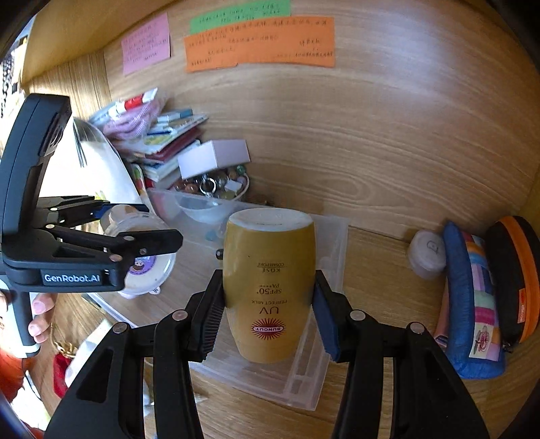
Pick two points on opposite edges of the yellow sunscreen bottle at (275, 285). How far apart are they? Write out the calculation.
Physical size ≈ 4.5 cm
Endpoints: (223, 283), (313, 288)
Apparent size = sqrt((313 - 223)^2 + (288 - 283)^2) = 90 px
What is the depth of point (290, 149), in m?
0.26
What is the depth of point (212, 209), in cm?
24.1
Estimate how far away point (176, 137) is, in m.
0.23
